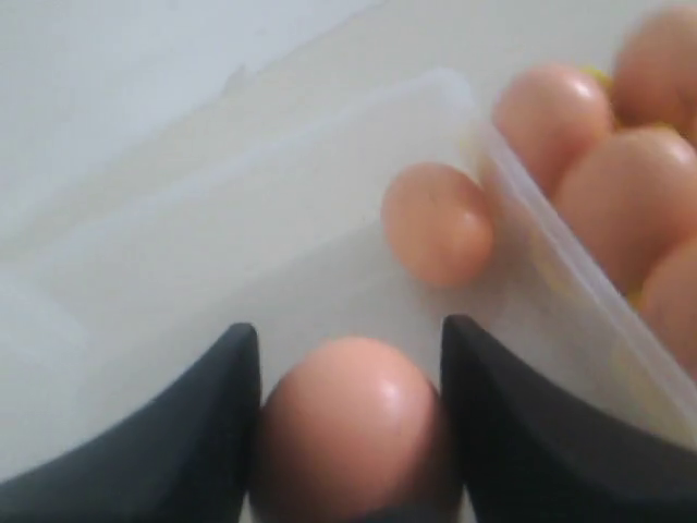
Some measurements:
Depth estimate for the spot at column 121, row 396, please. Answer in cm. Its depth is about 27.7cm.
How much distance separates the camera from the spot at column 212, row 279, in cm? 30.4cm or so.
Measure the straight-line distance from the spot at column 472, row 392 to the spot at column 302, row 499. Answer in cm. Looks like 5.3cm.
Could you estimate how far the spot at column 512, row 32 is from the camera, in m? Roughly 0.341m.
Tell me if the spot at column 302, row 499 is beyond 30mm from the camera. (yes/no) yes
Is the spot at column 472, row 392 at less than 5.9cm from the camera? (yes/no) no
